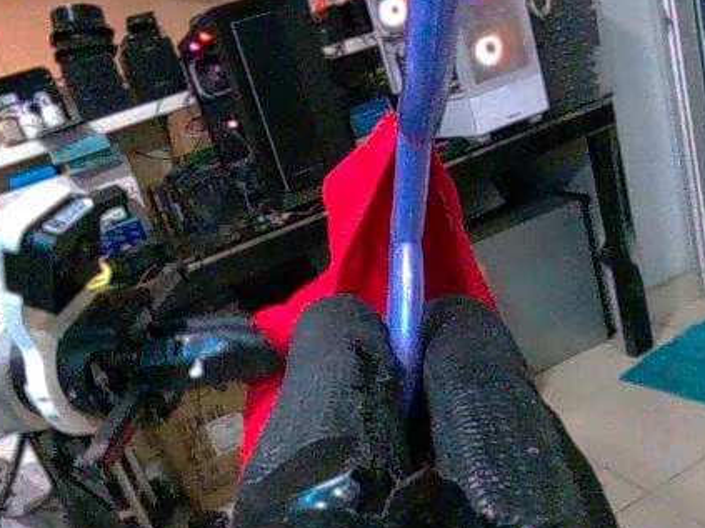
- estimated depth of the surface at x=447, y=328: 3.2 inches
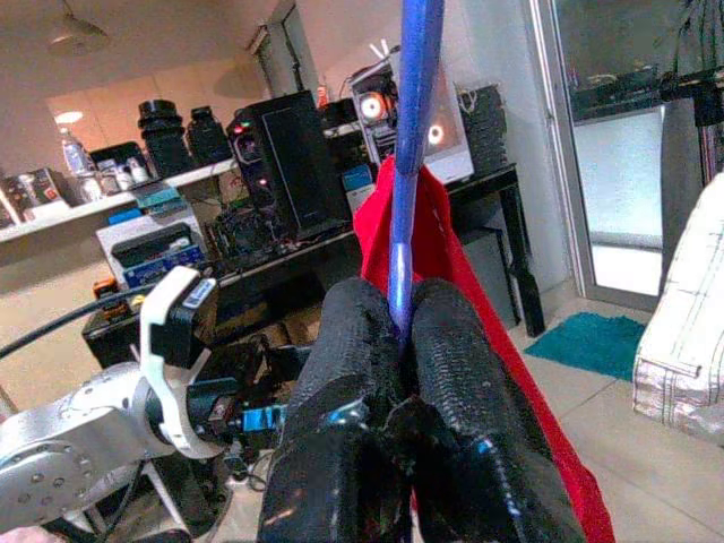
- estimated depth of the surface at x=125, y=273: 52.4 inches
